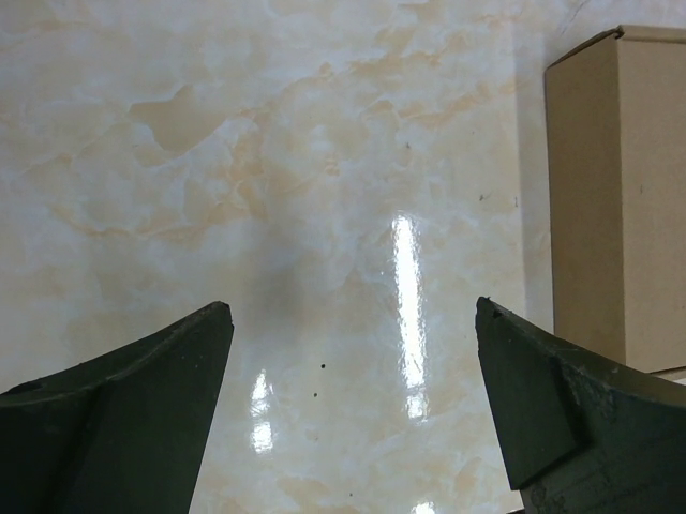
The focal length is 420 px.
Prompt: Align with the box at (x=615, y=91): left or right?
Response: Right

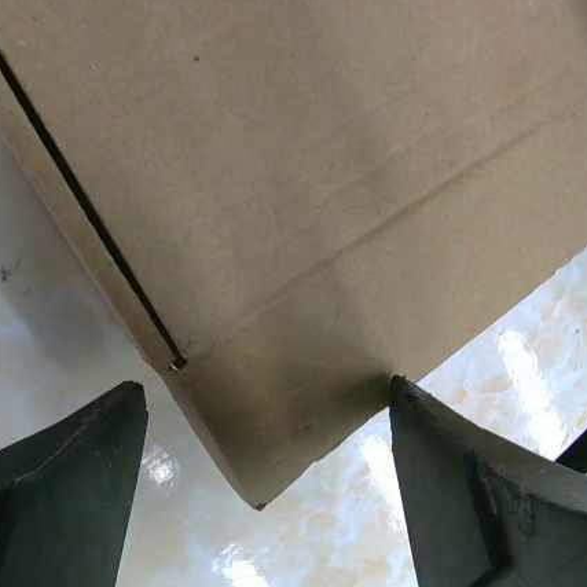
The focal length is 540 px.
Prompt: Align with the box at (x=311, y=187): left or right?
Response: Right

